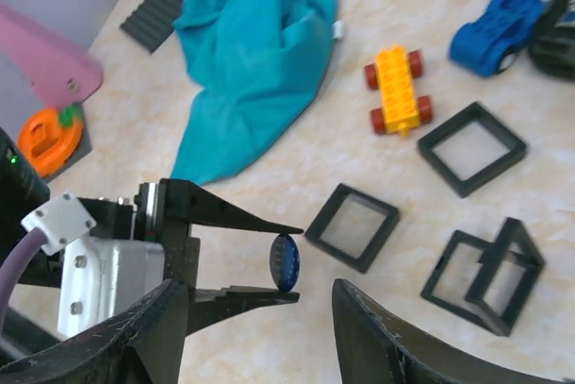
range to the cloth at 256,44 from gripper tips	42 cm
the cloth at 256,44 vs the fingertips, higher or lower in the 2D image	higher
